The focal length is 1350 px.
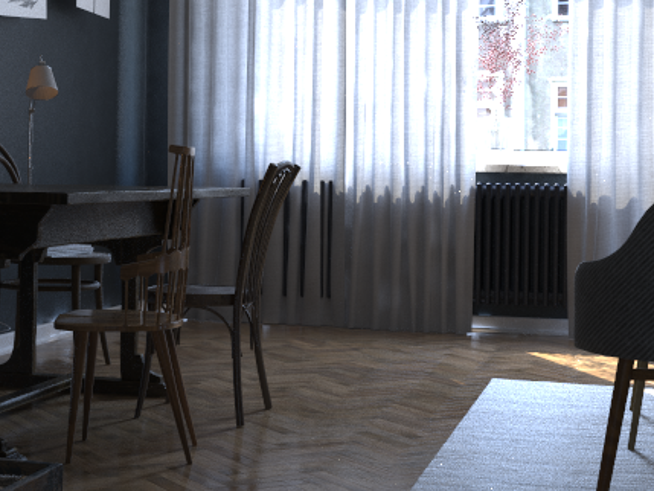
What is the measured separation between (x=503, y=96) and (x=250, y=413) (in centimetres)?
296

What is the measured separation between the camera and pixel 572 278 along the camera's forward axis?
664cm

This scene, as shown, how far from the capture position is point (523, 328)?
6.86 meters

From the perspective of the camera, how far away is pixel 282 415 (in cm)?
439

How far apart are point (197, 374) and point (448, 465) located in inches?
67.8

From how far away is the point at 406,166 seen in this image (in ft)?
22.1

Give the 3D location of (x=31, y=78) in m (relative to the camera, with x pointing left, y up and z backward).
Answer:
(1.05, 0.59, -4.70)

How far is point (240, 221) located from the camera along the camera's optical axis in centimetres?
702

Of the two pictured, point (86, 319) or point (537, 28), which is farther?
point (537, 28)

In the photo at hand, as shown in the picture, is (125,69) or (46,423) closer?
(46,423)

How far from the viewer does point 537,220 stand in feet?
21.9

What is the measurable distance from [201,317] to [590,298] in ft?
12.8

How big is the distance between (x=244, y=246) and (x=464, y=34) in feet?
9.28

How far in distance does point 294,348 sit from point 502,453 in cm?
226

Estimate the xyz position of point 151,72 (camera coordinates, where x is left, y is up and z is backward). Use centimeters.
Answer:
(95, 94, -724)

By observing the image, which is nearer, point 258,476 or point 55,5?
point 258,476

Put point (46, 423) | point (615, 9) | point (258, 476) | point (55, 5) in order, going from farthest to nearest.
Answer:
point (615, 9) → point (55, 5) → point (46, 423) → point (258, 476)

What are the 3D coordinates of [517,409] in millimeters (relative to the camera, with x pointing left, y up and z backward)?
(-628, -542, -4621)

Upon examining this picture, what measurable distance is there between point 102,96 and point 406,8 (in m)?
1.57

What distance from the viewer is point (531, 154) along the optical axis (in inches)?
276

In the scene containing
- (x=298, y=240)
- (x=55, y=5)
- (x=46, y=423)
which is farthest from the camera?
(x=298, y=240)

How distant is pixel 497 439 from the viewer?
408 centimetres

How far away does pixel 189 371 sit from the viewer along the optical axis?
17.3 feet
